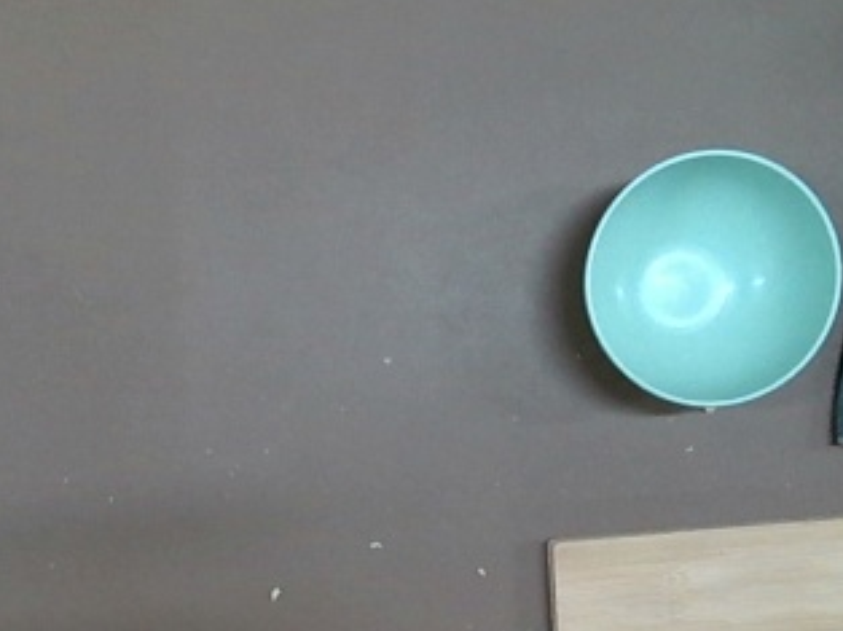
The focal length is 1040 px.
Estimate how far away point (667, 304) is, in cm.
58.7
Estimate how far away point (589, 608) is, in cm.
60.1
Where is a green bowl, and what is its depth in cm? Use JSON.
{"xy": [712, 269], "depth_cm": 58.1}
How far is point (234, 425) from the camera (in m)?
0.615
